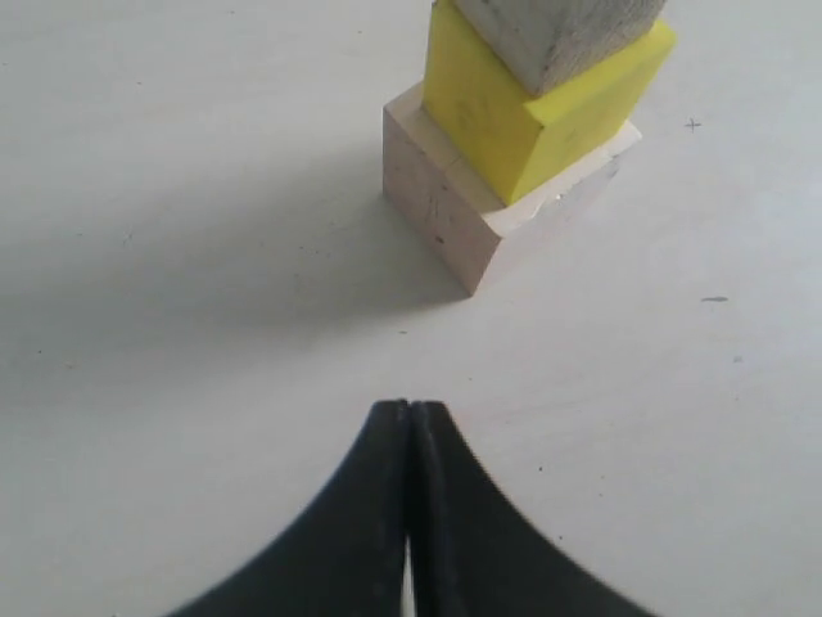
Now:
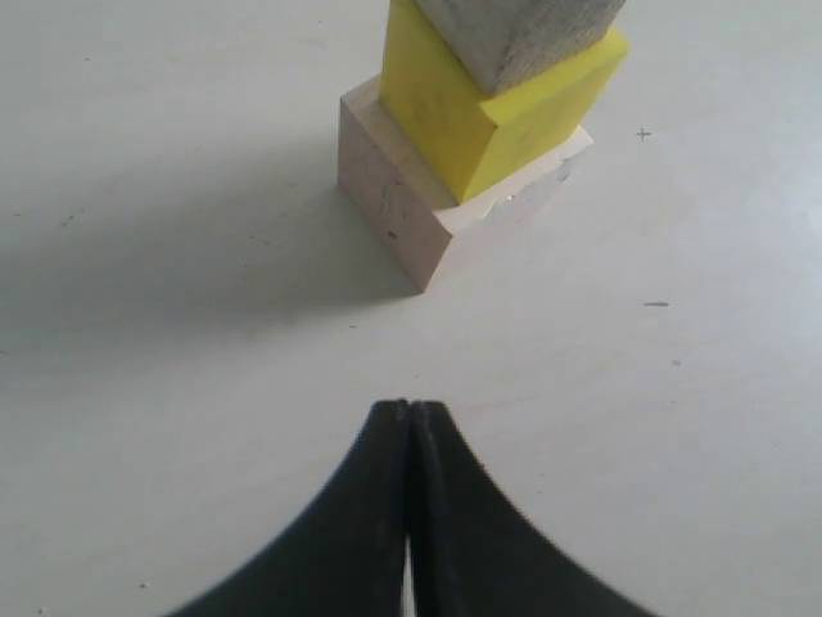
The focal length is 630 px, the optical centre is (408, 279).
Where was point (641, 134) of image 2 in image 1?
[691, 125]
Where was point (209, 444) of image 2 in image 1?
[269, 451]
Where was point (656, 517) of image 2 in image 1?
[723, 519]
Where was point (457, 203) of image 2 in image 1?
[505, 205]
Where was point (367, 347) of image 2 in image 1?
[419, 352]
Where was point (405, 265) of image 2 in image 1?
[453, 269]
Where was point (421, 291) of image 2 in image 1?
[471, 294]
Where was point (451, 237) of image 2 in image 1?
[500, 239]
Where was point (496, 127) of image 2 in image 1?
[542, 127]
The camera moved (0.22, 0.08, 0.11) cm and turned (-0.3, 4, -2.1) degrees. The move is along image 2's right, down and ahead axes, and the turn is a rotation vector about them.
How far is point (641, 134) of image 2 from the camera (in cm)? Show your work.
Same point in image 1: (691, 125)
Lens distortion: small
Corrected for the turn = (691, 125) rotated by (0.3, -4, 2.1) degrees = (645, 135)
Parallax in x = 645 − 641 = 4 px, too small to triangulate
Depth by eye ≈ 37.7 cm
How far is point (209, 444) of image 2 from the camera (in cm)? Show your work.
Same point in image 1: (269, 451)
Lens distortion: small
Corrected for the turn = (269, 451) rotated by (0.3, -4, 2.1) degrees = (216, 444)
Parallax in x = 216 − 209 = 7 px, too small to triangulate
Depth by eye ≈ 28.9 cm
